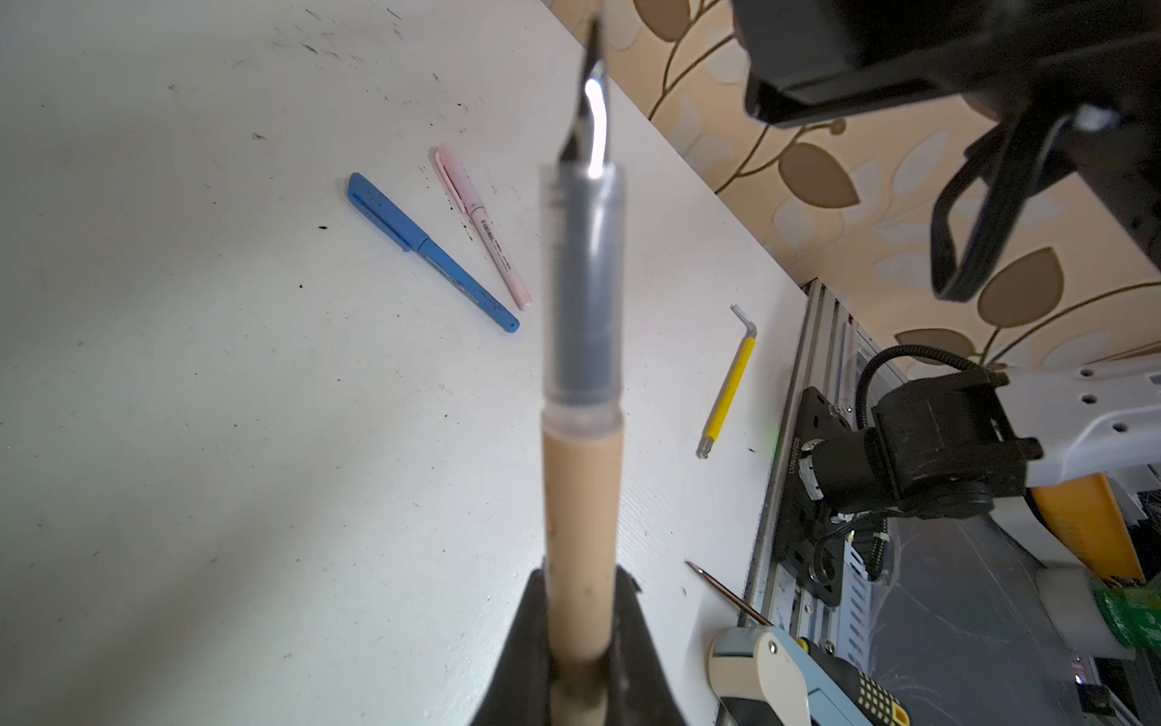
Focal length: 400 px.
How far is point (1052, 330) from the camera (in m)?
0.49
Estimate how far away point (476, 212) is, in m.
0.30
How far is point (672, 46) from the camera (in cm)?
51.7
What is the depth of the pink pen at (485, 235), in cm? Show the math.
True span ≈ 13.7 cm
Edges: (438, 147), (525, 308)
Span in the image = √((525 − 438)² + (308 − 147)²) = 183 px
Depth = focal length × true span ÷ span in the image = 400 × 13.7 ÷ 183 = 29.9 cm
